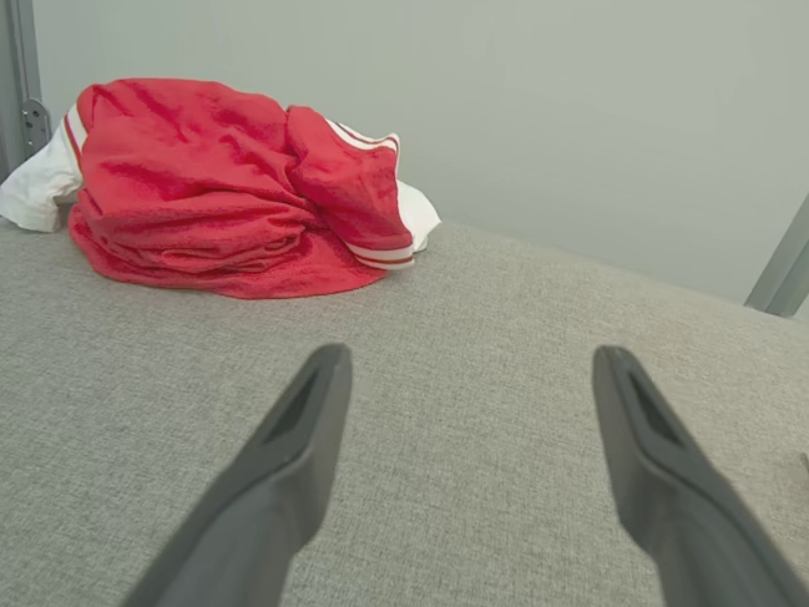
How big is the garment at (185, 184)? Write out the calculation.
Physical span ≈ 24.3 cm
Edge pixels: (25, 162), (438, 219)
Span in the image = √((438 − 25)² + (219 − 162)²) = 417 px
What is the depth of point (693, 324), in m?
0.411
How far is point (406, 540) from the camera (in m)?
0.222
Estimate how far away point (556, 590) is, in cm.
21.9
